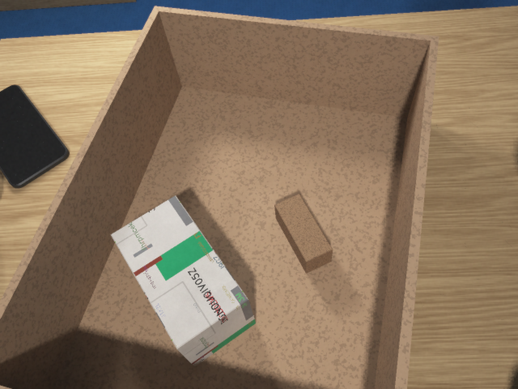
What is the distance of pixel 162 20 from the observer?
0.52 meters

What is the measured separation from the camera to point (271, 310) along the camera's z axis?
1.502ft

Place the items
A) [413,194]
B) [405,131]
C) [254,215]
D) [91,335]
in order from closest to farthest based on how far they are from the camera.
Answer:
[413,194] → [91,335] → [254,215] → [405,131]

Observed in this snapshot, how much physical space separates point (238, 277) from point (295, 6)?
1.77 meters

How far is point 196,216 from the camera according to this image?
51.6cm

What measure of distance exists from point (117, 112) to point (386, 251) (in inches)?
11.89

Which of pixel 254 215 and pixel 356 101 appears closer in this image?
pixel 254 215

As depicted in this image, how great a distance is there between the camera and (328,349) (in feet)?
1.43

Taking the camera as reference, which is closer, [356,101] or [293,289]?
[293,289]

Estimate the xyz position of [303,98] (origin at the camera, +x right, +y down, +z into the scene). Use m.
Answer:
(0.055, -0.117, 0.577)

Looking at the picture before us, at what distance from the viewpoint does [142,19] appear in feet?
6.69

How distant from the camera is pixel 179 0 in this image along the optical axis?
2.08 m

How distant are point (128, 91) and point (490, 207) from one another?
0.39 m

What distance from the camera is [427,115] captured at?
0.42 meters

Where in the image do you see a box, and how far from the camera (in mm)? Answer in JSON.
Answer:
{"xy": [303, 233], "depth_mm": 461}

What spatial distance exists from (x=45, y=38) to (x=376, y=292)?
578 mm

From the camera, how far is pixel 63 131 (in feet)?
1.96

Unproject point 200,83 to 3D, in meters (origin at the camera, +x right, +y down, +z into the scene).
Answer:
(-0.074, -0.140, 0.601)
